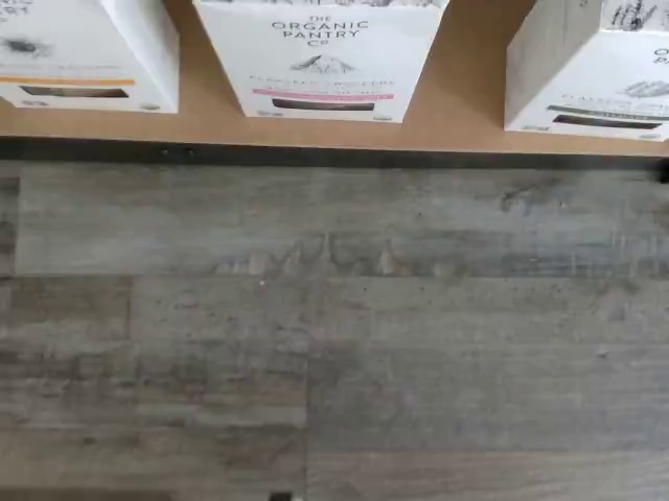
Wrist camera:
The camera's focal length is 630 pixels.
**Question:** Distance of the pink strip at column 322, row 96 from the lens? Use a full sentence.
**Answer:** Measured from the camera, the pink strip at column 322, row 96 is 41.8 cm away.

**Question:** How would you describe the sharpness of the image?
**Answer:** The image is somewhat soft, so the smaller print on the packaging is difficult to read.

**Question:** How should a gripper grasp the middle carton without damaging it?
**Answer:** Gently, by its opposite sides

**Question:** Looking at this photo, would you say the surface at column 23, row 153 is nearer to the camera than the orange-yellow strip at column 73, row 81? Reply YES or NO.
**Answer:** NO

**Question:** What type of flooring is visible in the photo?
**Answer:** Grey wood-look planks

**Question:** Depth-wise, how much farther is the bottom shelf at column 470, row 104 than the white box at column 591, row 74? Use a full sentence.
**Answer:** The offset in depth of the bottom shelf at column 470, row 104 relative to the white box at column 591, row 74 is 12.4 cm.

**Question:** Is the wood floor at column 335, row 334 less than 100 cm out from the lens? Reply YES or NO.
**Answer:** YES

